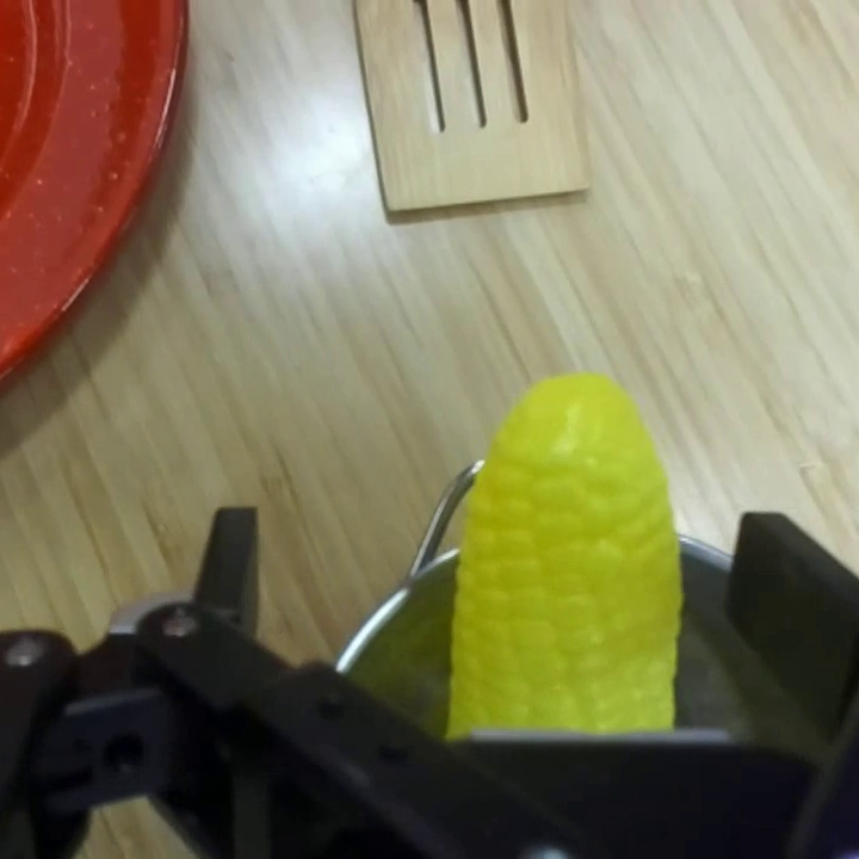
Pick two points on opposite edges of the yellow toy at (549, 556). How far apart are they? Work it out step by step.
Actual span: about 3.7 cm
Edges: (460, 552), (679, 563)
Apparent span = sqrt((679 - 460)^2 + (563 - 552)^2) = 219 px
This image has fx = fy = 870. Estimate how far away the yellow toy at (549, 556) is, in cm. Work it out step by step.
Depth = focal length * actual span / apparent span = 870 * 3.7 / 219 = 14.7 cm
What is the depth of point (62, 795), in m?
0.111
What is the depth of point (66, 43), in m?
0.237
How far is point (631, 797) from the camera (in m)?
0.087
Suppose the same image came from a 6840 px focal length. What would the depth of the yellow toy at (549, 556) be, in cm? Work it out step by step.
Depth = focal length * actual span / apparent span = 6840 * 3.7 / 219 = 115.6 cm
